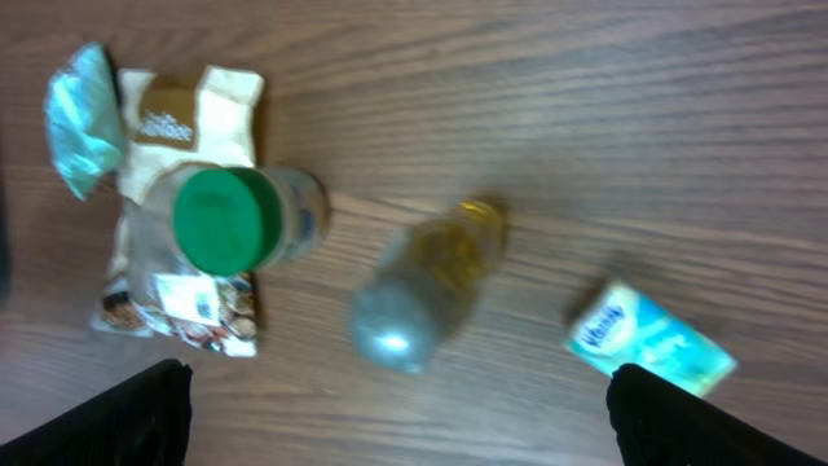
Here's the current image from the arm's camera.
(1) If this image were projected onto a see-through screen, is the mint-green packet seen at column 625, row 332 on the left or right for viewers on the projector's side?
Solution: right
(2) If the ribbed green lid slid steadily rightward across the picture while the bottle seen at column 412, row 304 stayed put, would their side-to-side gap shrink at first?
Solution: yes
(3) To grab the mint-green packet seen at column 625, row 332 from the side while staying clear of the ribbed green lid, approach from its left or right side, camera's view?
Solution: right
